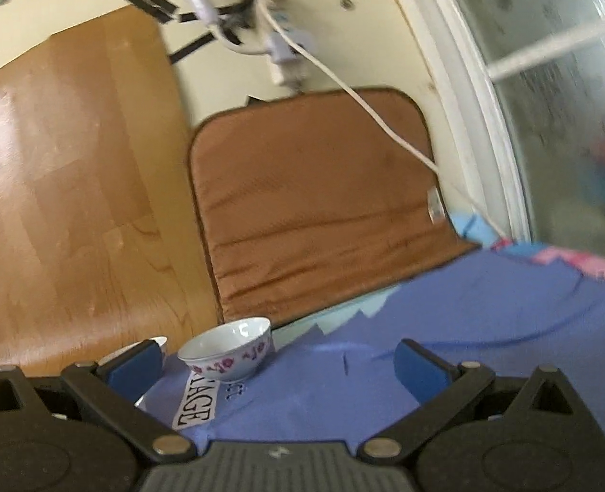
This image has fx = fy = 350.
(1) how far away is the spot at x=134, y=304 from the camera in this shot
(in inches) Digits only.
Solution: 18.8
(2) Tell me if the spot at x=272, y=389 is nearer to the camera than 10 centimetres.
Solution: Nope
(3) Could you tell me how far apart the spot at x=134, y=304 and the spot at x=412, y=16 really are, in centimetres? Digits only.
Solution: 65.3
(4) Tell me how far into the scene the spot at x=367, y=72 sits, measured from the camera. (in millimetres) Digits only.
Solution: 518
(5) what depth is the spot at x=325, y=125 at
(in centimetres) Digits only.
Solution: 48.7
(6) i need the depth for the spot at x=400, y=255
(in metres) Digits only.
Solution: 0.503
